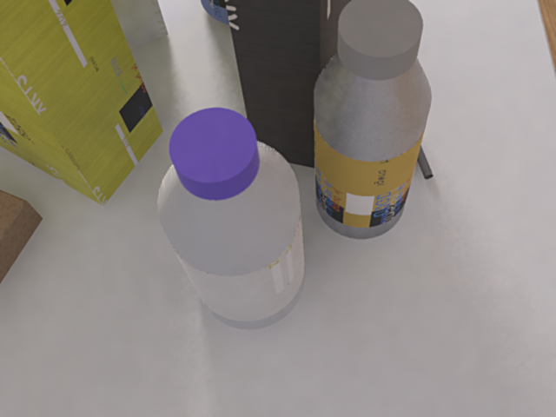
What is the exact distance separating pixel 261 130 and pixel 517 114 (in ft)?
0.491

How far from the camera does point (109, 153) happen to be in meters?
0.340

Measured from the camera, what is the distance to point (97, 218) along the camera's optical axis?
35.6cm

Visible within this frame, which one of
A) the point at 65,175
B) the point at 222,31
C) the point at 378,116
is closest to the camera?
the point at 378,116

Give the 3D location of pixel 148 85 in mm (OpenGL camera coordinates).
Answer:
(-80, 76, -395)

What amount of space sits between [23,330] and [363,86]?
0.709 feet

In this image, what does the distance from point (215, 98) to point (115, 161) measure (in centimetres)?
7.6

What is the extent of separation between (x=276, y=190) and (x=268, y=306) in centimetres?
7.8

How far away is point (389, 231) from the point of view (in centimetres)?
34.2

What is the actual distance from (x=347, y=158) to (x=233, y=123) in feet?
0.219

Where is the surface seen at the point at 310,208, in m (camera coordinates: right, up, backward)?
(0.018, 0.000, -0.351)

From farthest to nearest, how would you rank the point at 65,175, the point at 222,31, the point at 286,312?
the point at 222,31
the point at 65,175
the point at 286,312

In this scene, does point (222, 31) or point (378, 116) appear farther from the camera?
point (222, 31)

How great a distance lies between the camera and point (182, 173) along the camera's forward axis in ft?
0.701

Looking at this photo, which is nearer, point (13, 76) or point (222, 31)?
point (13, 76)

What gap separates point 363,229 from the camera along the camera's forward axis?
0.330 metres

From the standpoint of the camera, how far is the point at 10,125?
324 millimetres

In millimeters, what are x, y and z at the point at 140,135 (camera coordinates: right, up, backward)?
(-77, 40, -358)

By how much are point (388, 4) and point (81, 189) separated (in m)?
0.204

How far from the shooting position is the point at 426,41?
0.396m

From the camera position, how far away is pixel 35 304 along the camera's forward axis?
0.336m

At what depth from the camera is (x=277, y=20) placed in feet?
0.853

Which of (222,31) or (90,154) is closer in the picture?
(90,154)
